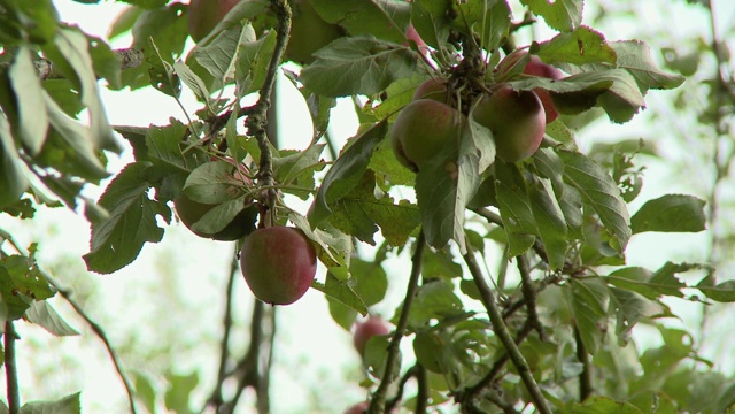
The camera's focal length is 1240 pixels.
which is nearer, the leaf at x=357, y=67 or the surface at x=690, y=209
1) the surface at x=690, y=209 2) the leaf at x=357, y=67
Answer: 2) the leaf at x=357, y=67
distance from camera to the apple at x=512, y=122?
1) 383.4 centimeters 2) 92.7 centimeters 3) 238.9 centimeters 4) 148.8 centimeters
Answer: 2) 92.7 centimeters
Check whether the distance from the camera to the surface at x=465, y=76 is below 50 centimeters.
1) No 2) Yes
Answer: 1) No
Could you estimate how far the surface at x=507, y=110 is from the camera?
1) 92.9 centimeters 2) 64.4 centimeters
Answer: 1) 92.9 centimeters
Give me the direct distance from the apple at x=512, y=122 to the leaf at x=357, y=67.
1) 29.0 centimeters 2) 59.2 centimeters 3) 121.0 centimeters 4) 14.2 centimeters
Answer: 4) 14.2 centimeters
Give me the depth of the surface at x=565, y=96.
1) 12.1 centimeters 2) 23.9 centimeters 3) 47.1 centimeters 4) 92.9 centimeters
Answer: 4) 92.9 centimeters
